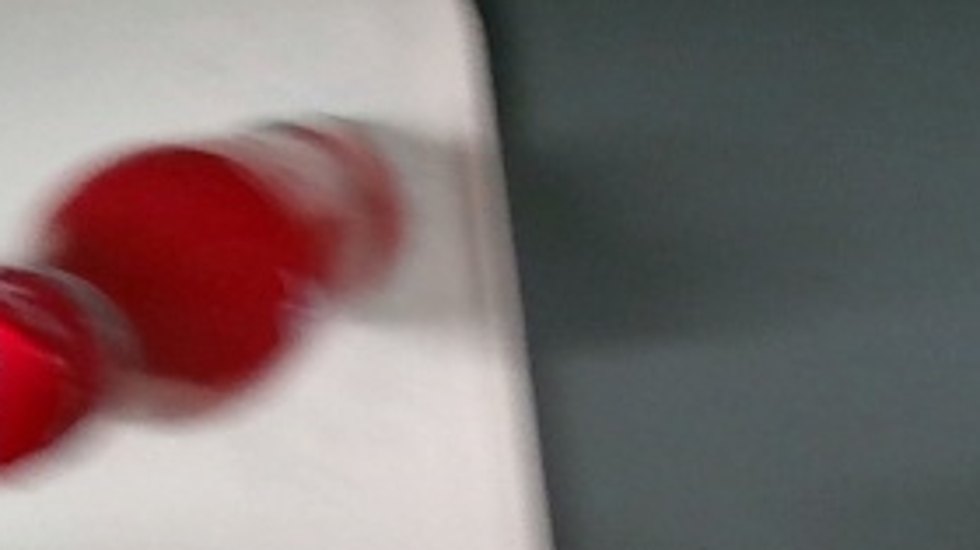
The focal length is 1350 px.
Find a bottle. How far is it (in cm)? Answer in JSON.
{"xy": [180, 267], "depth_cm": 21.9}
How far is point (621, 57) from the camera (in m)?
0.339
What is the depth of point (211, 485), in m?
0.370
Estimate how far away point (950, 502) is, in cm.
37.0
